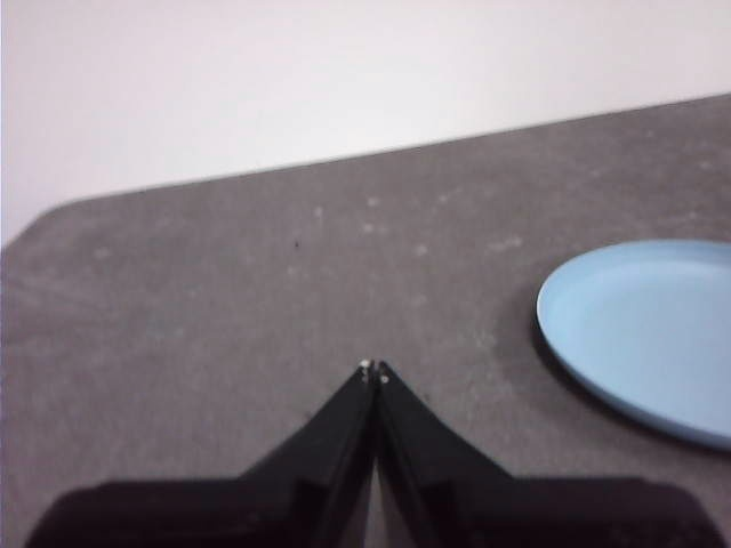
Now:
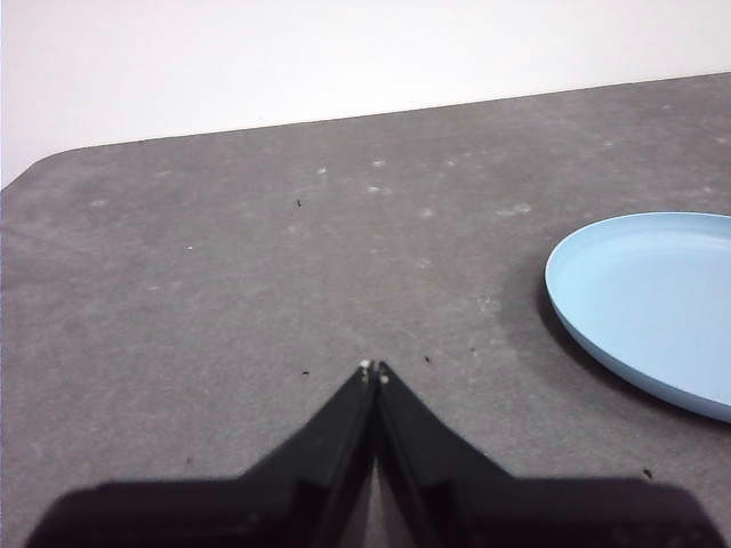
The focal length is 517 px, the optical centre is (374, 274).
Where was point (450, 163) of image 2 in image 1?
[443, 199]
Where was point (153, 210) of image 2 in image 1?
[156, 258]
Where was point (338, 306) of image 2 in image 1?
[338, 346]
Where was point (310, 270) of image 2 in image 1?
[309, 311]
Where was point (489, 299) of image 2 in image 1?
[484, 334]
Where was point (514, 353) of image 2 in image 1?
[510, 387]
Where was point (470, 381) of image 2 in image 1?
[468, 417]
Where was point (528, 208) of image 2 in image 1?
[519, 241]
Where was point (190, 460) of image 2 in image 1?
hidden
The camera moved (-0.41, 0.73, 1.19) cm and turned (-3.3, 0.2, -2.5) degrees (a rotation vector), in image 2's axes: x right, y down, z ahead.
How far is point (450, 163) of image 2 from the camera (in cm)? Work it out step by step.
In image 1: (443, 199)
Lens distortion: small
With the camera's turn undone = (443, 199) rotated by (3.3, -0.2, 2.5) degrees = (446, 171)
Shift in y = 171 - 163 = 8 px, too small to triangulate
Depth: about 57.4 cm
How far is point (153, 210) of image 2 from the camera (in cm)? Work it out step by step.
In image 1: (156, 258)
Lens distortion: small
With the camera's turn undone = (156, 258) rotated by (3.3, -0.2, 2.5) degrees = (155, 218)
Shift in y = 218 - 210 = 8 px, too small to triangulate
Depth: about 52.2 cm
